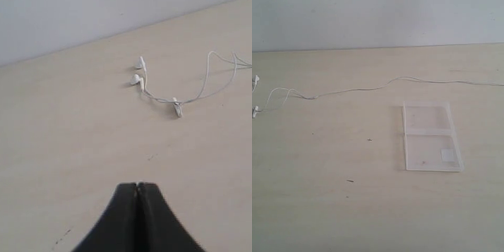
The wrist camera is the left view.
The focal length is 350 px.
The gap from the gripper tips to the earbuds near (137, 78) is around 0.40 meters.
